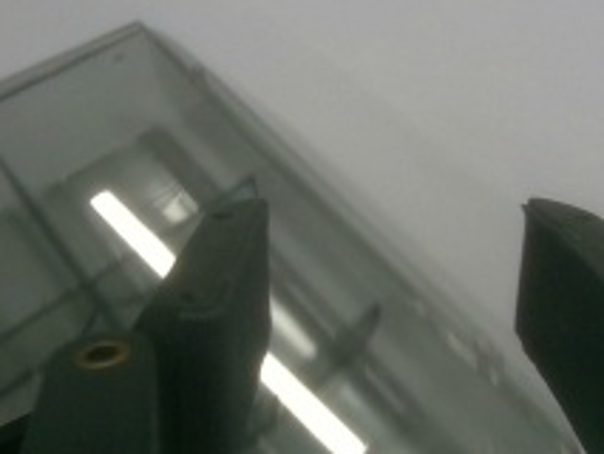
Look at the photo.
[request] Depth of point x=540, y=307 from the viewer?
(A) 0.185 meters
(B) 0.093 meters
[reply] (B) 0.093 meters
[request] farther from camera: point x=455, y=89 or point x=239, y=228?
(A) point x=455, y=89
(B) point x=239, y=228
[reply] (A) point x=455, y=89
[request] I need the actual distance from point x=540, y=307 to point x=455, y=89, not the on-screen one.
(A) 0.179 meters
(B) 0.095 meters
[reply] (A) 0.179 meters
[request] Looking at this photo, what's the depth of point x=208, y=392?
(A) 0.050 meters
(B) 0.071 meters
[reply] (B) 0.071 meters
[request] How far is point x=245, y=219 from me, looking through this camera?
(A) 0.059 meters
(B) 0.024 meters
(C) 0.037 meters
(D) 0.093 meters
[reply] (D) 0.093 meters
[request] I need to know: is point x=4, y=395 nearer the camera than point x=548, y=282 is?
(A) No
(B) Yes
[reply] (A) No
